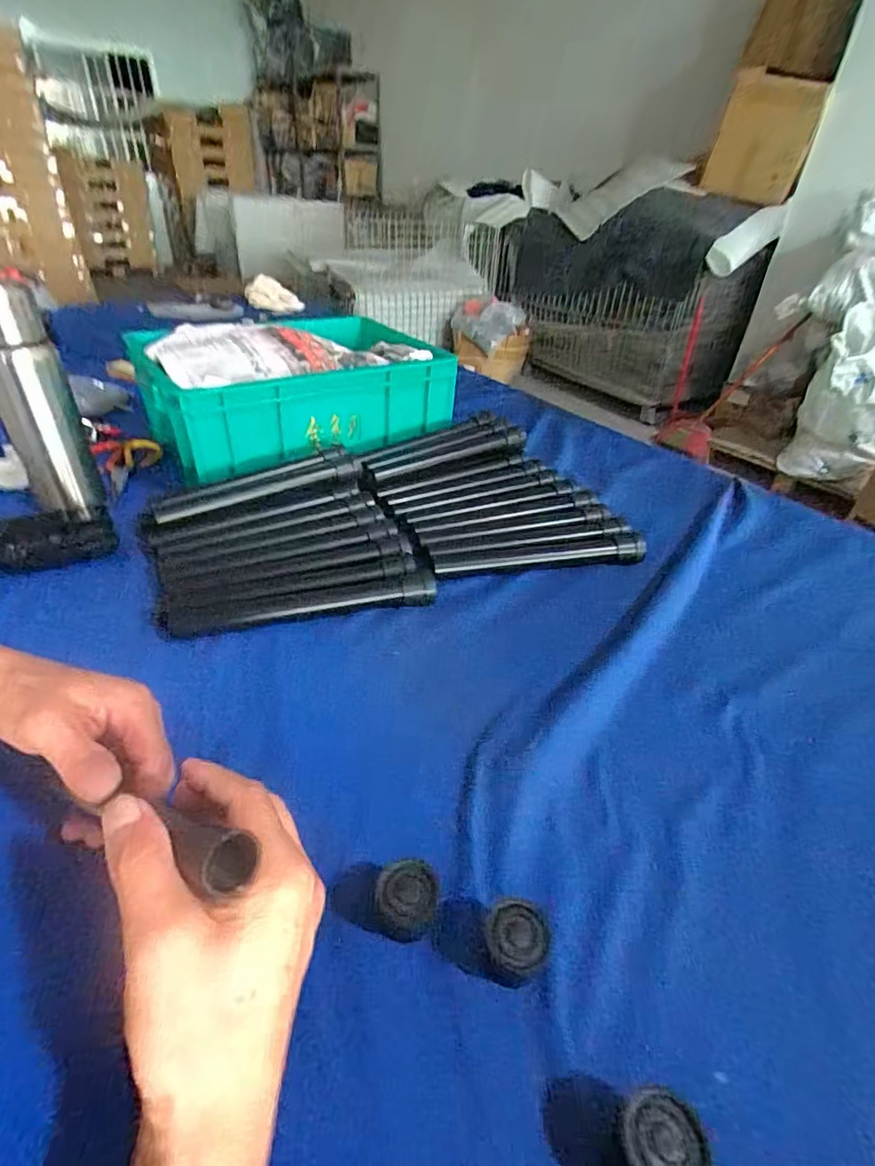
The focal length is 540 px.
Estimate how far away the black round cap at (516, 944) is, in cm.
29.3
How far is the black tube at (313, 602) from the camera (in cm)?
52.1
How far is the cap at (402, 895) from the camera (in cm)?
30.4
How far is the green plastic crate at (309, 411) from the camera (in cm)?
80.4
